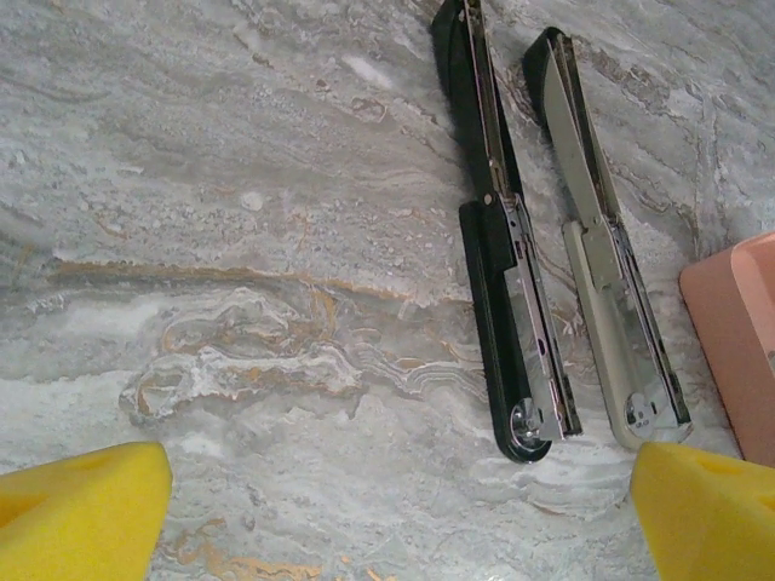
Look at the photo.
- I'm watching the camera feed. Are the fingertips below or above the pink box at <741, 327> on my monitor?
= Below
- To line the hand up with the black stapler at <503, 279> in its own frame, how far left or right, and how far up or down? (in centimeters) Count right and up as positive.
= (+5.9, -3.8)
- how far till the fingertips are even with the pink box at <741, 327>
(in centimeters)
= 21.7
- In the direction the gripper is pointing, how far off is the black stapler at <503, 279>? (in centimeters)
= 17.8
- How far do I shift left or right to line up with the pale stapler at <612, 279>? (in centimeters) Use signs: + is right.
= +13.6
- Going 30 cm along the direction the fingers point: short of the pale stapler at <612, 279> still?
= No
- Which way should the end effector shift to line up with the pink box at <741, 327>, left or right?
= right
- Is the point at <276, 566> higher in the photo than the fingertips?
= No
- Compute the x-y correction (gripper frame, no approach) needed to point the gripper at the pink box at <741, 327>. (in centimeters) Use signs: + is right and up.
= (+23.7, -9.1)
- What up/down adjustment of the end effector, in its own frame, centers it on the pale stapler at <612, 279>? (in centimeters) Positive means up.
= -5.2
